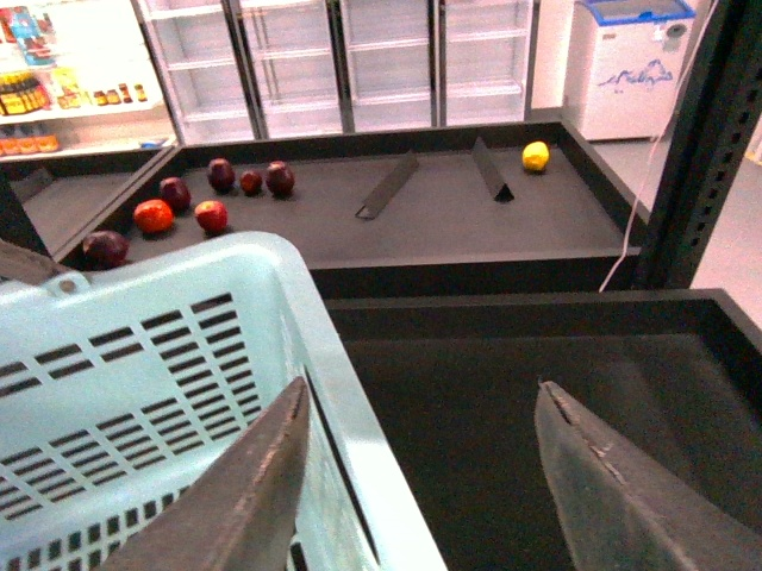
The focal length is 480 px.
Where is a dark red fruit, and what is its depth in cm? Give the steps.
Location: (279, 177)
Edge pixels: (280, 161), (280, 198)
Apparent size = 198 − 161 = 37 px
Physical size ≈ 9.5 cm
Depth = focal length × physical size / apparent size = 480 × 9.5 / 37 = 123.2 cm
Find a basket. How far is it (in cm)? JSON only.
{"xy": [136, 371], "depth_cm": 30.7}
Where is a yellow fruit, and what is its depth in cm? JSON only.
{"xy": [536, 155], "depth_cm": 123.0}
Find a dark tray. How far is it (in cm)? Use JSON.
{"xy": [664, 365], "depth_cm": 68.4}
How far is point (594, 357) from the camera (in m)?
0.708
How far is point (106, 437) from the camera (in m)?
0.335
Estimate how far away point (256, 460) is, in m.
0.072
